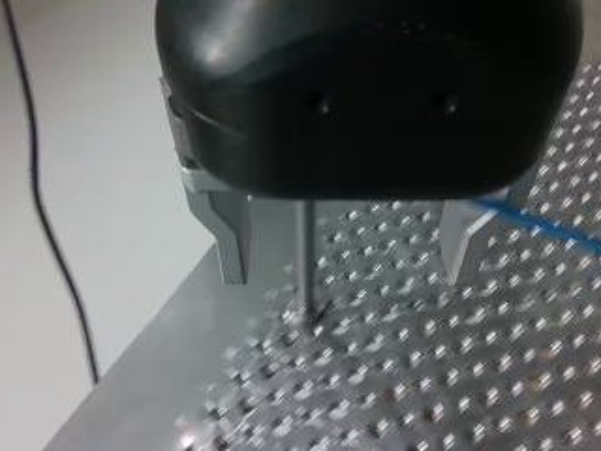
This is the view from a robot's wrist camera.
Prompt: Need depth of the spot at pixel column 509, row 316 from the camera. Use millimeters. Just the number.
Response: 301

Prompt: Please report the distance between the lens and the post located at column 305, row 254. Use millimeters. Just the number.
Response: 263

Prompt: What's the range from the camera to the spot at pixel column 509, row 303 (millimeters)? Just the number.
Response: 306

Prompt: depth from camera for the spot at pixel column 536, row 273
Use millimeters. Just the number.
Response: 320

